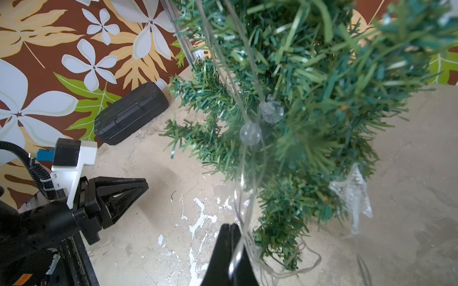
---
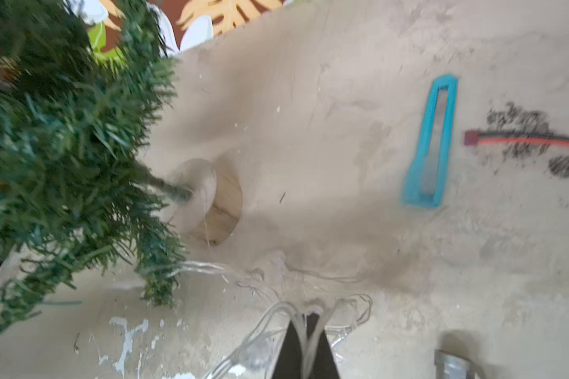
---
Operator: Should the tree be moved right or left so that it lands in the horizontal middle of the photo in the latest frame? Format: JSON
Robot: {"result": "right"}
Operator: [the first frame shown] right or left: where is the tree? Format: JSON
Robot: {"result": "right"}
